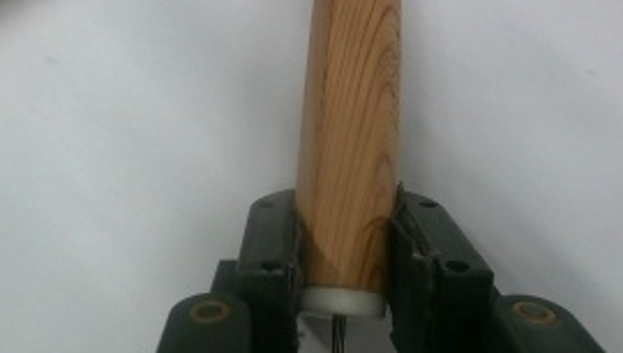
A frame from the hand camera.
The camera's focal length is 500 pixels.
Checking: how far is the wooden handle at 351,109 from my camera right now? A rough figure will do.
9 centimetres
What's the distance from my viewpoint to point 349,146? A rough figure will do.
9 centimetres
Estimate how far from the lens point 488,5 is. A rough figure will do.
14 centimetres
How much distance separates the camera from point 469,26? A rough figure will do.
14 centimetres
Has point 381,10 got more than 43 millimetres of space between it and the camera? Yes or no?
yes
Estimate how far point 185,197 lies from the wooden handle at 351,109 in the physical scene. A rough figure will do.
5 centimetres
